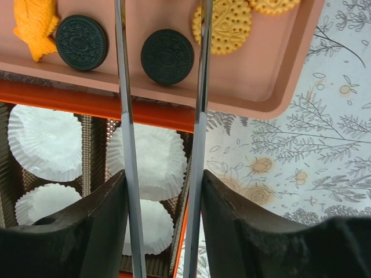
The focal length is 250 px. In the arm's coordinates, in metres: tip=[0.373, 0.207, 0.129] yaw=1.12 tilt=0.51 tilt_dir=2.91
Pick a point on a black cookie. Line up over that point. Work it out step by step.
Black cookie: pixel (167, 56)
Spot straight below the gripper: (180, 117)
Error right in the image ≈ -0.010 m
Error up in the image ≈ 0.061 m
Image right, in the arm's axes = (cos(yaw), sin(yaw)) = (cos(1.12), sin(1.12)) = (0.436, 0.900)
Image up, in the arm's axes = (-sin(yaw), cos(yaw)) = (-0.900, 0.436)
Move = error right × image right + error up × image up = -0.010 × (0.436, 0.900) + 0.061 × (-0.900, 0.436) = (-0.059, 0.018) m
Target = tip + move = (0.373, 0.207) + (-0.059, 0.018) = (0.314, 0.225) m
Length of the move = √((-0.059)² + 0.018²) = 0.062 m
Lined up already (within 0.02 m)? 0.062 ≥ 0.02, so no
